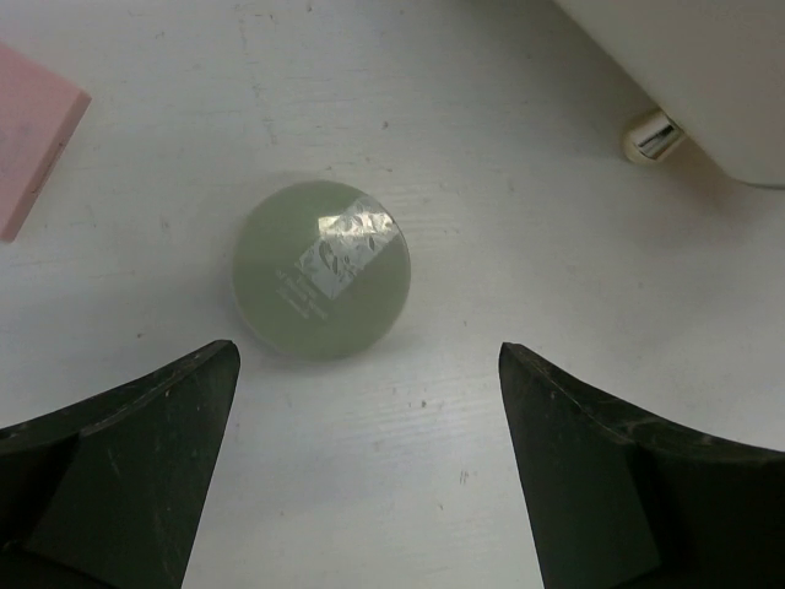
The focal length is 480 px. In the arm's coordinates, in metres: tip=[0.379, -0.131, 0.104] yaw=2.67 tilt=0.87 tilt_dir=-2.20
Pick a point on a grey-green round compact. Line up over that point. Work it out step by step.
Grey-green round compact: at (323, 269)
Where the gripper would land: (347, 335)
Offset right in the picture ≈ -0.011 m
Offset up in the picture ≈ 0.027 m
Picture right, in the arm's axes = (cos(yaw), sin(yaw)) = (cos(2.67), sin(2.67)) = (-0.891, 0.454)
Picture up, in the arm's axes = (-sin(yaw), cos(yaw)) = (-0.454, -0.891)
Move = offset right · picture right + offset up · picture up = -0.011 · (-0.891, 0.454) + 0.027 · (-0.454, -0.891) = (-0.002, -0.029) m
Goal = tip + move = (0.379, -0.131) + (-0.002, -0.029) = (0.377, -0.160) m
Length of the move = √((-0.002)² + (-0.029)²) = 0.029 m
Lined up before moving (within 0.02 m)? 0.029 ≥ 0.02, so no
